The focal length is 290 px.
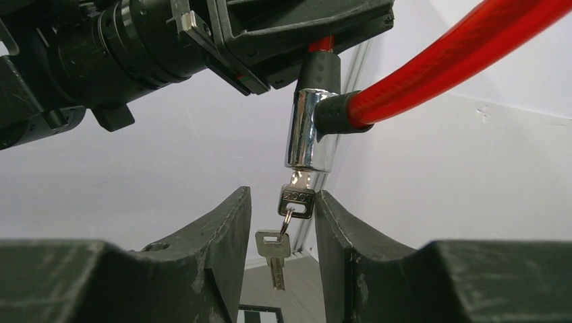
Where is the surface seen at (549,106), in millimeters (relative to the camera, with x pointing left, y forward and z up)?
(-489, 539, 105)

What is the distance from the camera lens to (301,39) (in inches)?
5.76

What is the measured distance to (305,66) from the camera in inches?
5.87

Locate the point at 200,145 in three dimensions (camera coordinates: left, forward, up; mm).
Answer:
(201, 676, 39)

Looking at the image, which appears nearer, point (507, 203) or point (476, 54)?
point (476, 54)

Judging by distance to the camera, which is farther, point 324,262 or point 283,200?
point 283,200

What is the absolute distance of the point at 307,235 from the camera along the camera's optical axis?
0.996 m

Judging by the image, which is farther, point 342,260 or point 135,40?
point 135,40

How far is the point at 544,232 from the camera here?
0.533 m

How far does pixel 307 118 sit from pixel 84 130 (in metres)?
0.549

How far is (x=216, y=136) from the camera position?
69.1 centimetres

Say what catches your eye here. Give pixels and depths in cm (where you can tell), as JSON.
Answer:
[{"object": "red cable", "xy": [438, 67]}, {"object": "chrome lock cylinder", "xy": [306, 131], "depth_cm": 14.0}]

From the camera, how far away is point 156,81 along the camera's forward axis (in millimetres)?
194

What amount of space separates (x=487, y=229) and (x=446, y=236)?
83mm

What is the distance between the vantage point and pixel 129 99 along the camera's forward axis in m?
0.208

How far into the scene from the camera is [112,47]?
7.01 inches

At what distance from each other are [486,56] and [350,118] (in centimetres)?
5.4

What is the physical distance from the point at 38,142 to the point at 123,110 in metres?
0.415
